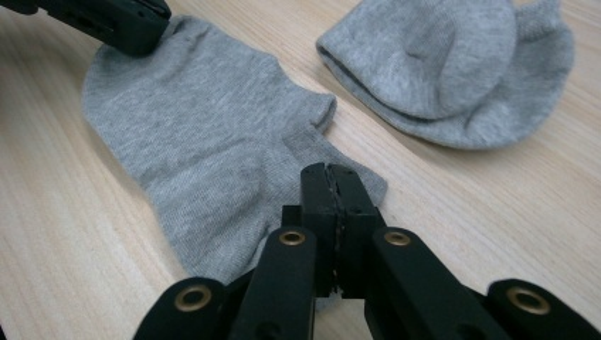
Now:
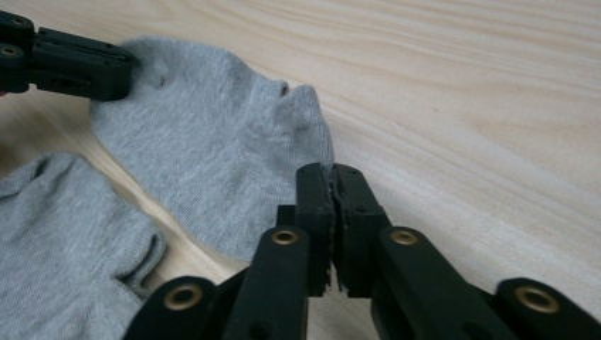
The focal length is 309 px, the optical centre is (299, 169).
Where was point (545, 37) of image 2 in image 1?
out of view
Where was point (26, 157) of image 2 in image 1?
hidden
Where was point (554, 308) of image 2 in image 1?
on the gripper
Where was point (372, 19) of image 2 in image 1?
out of view
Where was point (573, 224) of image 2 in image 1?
out of view
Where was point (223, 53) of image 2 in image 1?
out of view
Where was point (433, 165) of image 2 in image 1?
[590, 112]
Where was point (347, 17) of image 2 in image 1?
out of view
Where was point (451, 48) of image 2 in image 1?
out of view
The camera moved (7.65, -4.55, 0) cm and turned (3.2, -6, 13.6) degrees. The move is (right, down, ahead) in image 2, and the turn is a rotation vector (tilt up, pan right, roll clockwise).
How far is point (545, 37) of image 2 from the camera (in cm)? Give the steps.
In image 1: out of view, so can't triangulate
Depth by eye: about 13.3 cm
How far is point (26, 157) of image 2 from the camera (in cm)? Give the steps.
In image 1: hidden, so can't triangulate
Depth by eye: about 18.1 cm
